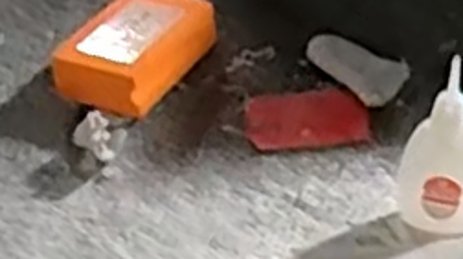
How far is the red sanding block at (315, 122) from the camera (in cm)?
60.2
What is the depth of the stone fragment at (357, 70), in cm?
63.0
